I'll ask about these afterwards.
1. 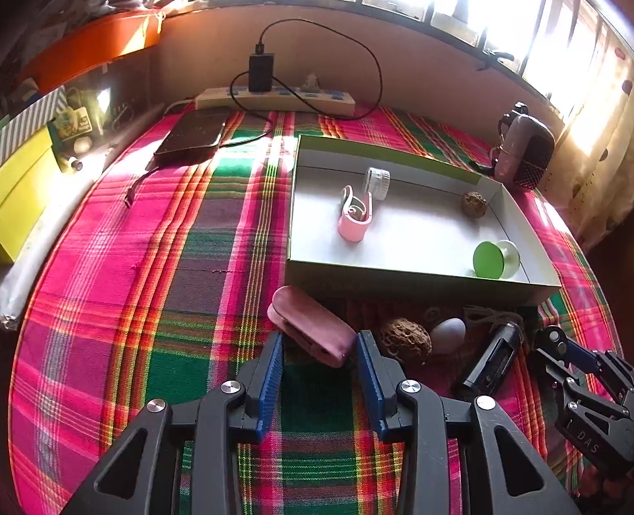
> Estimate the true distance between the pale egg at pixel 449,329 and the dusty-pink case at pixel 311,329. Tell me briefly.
Somewhere around 77 millimeters.
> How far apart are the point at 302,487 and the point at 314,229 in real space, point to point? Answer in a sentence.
The distance is about 163 millimeters.
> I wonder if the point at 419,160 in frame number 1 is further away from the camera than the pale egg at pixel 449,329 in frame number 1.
yep
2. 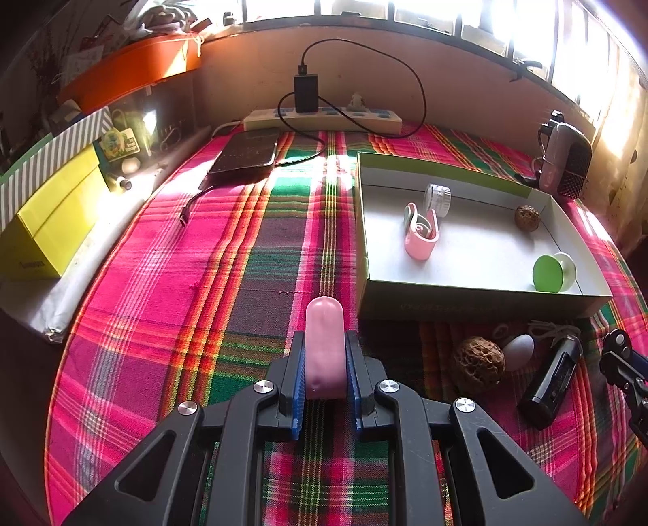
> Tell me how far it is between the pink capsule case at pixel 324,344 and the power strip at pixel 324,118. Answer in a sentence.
My estimate is 352 millimeters.
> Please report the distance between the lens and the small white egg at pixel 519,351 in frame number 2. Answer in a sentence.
It's 100 millimeters away.
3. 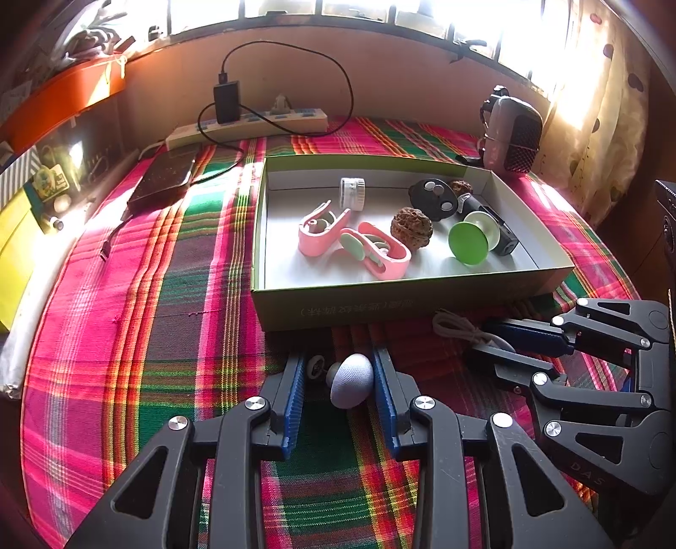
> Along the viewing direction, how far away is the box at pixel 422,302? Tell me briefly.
135 millimeters from the camera.
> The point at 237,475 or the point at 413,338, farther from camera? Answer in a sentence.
I think the point at 413,338.
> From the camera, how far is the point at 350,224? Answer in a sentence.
The camera is 197 millimeters from the point at 350,224.
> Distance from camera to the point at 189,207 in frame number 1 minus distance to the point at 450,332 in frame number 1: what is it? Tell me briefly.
By about 65 millimeters.
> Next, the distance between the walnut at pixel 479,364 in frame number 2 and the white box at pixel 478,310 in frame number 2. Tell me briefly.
~37 millimeters
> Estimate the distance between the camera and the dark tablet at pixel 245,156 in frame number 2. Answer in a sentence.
Its depth is about 253 millimeters.
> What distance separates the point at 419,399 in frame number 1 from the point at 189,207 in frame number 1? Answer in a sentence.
My estimate is 202 millimeters.
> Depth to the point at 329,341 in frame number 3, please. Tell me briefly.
136 millimeters, roughly.
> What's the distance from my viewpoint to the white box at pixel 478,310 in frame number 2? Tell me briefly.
About 120 millimeters from the camera.
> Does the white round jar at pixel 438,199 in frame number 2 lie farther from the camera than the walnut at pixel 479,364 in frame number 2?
yep
